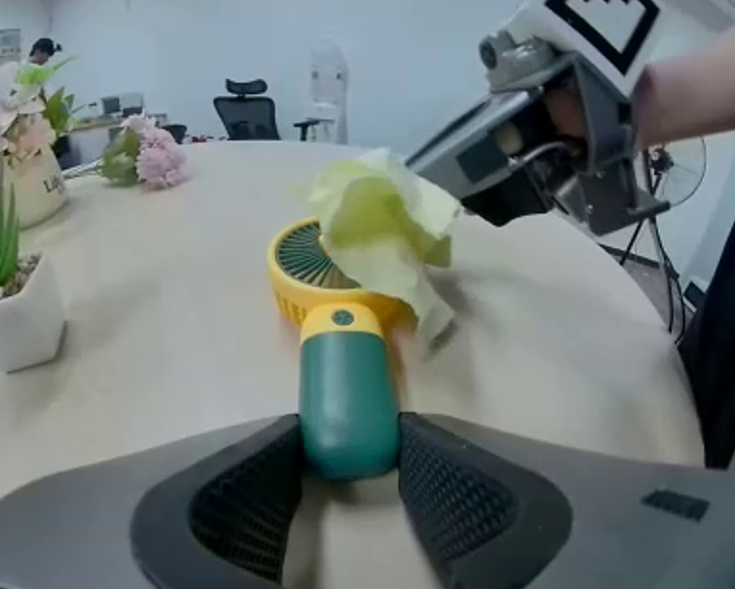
Estimate the camera's range to the point at (x=487, y=251).
A) 16.2cm
B) 50.4cm
C) 28.6cm
D) 89.0cm
=> C)
Estimate the camera's range to the point at (x=303, y=4).
A) 187.4cm
B) 1397.1cm
C) 715.2cm
D) 366.1cm
=> A)
Estimate the camera's range to the point at (x=185, y=95).
A) 395.9cm
B) 234.7cm
C) 667.8cm
D) 1126.4cm
=> B)
Estimate the camera's range to the point at (x=578, y=172).
A) 13.8cm
B) 19.6cm
=> A)
Estimate the camera's range to the point at (x=480, y=372).
A) 15.4cm
B) 9.1cm
=> A)
Estimate the camera's range to the point at (x=595, y=168).
A) 12.3cm
B) 17.6cm
=> A)
From this vantage point, how far off is the point at (x=464, y=459)?
A) 7.3cm
B) 13.7cm
=> A)
